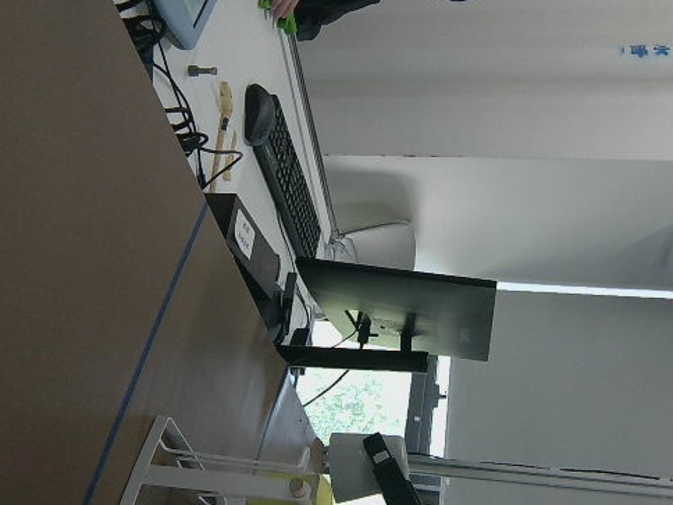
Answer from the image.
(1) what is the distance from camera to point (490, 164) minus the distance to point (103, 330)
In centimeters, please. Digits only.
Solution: 175.3
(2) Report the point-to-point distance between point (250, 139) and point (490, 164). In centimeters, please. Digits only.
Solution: 137.5
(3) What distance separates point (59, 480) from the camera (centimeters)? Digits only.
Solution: 52.5
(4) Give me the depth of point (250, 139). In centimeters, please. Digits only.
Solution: 116.0
